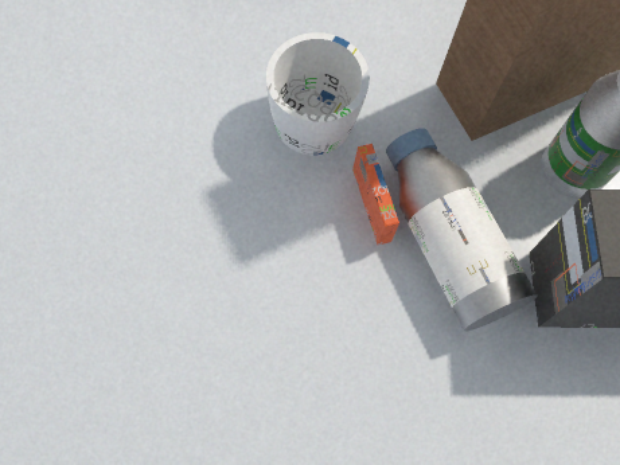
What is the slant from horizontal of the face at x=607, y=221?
0 degrees.
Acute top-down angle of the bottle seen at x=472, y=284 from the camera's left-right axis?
66 degrees.
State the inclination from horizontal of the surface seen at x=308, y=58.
85 degrees.
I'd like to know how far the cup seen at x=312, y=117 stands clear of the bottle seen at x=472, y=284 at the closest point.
3 cm.
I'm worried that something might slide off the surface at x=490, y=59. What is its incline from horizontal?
90 degrees.
